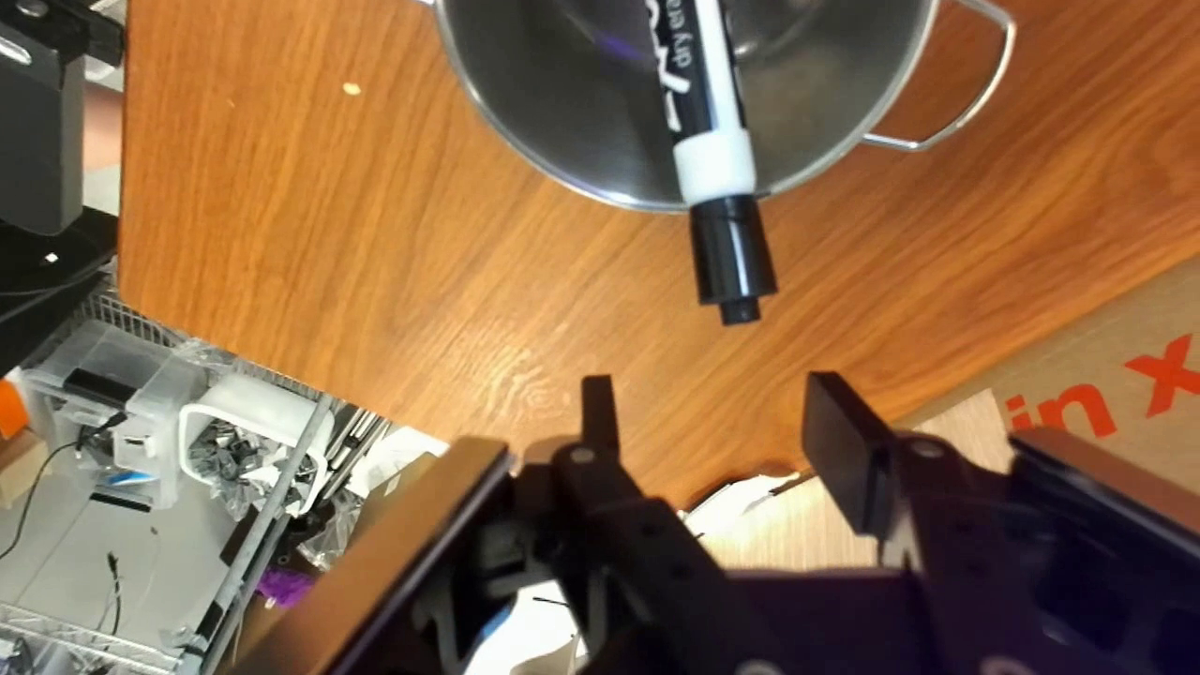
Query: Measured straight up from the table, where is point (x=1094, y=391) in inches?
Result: 1.0 inches.
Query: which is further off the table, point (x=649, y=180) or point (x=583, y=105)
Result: Point (x=649, y=180).
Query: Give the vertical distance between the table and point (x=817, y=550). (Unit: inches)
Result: 1.6 inches.
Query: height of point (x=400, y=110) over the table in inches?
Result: 0.0 inches.
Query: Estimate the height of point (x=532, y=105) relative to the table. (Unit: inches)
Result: 1.8 inches.
